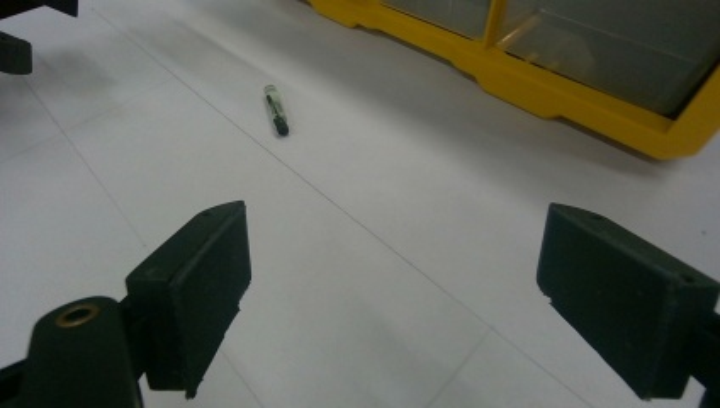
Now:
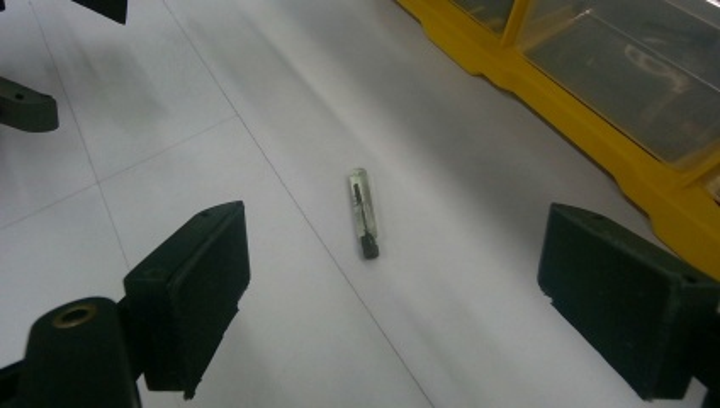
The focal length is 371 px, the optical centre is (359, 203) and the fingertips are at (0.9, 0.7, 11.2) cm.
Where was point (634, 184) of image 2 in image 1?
[460, 57]
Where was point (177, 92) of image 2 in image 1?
[124, 71]
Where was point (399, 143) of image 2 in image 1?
[301, 72]
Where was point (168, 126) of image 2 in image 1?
[119, 91]
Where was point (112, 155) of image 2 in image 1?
[73, 114]
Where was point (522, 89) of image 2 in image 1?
[384, 24]
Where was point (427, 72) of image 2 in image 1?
[318, 32]
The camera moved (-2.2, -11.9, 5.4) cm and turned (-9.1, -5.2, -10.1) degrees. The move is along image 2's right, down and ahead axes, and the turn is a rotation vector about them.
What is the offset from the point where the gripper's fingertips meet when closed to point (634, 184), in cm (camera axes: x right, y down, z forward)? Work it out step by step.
Match in image 1: (460, 57)
Lens distortion: small
Without the rotation = (460, 57) rotated by (9.1, 5.2, 10.1) degrees = (539, 4)
Shift in y = 4 - 184 = -180 px
Pixels from centre = 4 - 203 = -199 px
Depth = (focal length × move down - pixels from centre × move ahead) / shift = (371 × (-11.9) - (-199) × 5.4) / (-180) = (-4414.9 - (-1074.6)) / (-180) = -3340.3 / (-180) = 18.6 cm
Right of the camera ≈ 14.0 cm
Down from the camera ≈ -1.0 cm
Offset = (right, down, depth) - fingertips = (14.0, -1.0, 18.6) - (0.9, 0.7, 11.2) = (13.1, -1.7, 7.4) cm
Between the fingers? no
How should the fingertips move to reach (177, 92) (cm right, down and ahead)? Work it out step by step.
Match in image 1: (124, 71)
Lens distortion: small
Without the rotation = (124, 71) rotated by (9.1, 5.2, 10.1) degrees = (184, -30)
Shift in y = -30 - 92 = -122 px
Pixels from centre = -30 - 203 = -233 px
Depth = (focal length × move down - pixels from centre × move ahead) / shift = (371 × (-11.9) - (-233) × 5.4) / (-122) = (-4414.9 - (-1258.2)) / (-122) = -3156.7 / (-122) = 25.9 cm
Right of the camera ≈ -12.8 cm
Down from the camera ≈ -7.8 cm
Offset = (right, down, depth) - fingertips = (-12.8, -7.8, 25.9) - (0.9, 0.7, 11.2) = (-13.7, -8.5, 14.7) cm
Between the fingers? no
